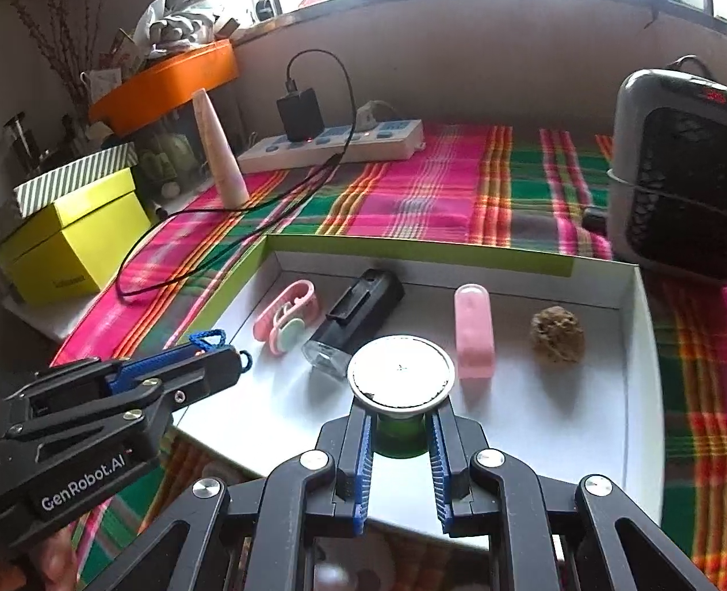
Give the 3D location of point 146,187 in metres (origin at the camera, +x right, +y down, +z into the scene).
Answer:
(-0.371, -0.181, 0.500)

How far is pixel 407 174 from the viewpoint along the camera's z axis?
0.345 meters

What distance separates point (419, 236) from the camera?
10.27 inches

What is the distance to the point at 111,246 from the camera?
0.374 m

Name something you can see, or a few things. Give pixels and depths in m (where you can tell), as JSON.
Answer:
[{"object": "grey heater", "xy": [693, 175]}, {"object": "green spool", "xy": [400, 437], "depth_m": 0.104}, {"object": "yellow box", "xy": [75, 244]}]

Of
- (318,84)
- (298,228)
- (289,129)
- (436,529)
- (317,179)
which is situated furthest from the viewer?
(318,84)

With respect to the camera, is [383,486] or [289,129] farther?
[289,129]

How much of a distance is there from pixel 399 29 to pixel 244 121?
0.326 m

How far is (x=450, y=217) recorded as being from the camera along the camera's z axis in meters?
0.266

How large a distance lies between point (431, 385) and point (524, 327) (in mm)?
103

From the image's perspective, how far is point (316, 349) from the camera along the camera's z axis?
178 millimetres

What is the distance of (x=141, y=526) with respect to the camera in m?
0.141

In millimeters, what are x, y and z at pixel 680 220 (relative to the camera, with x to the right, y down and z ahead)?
(182, -45, 141)

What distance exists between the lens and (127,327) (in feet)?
0.915

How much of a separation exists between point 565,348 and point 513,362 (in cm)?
3.1

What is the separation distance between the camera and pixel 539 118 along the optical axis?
1.376 feet

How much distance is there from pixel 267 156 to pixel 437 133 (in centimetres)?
22.7

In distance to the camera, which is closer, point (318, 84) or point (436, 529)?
point (436, 529)
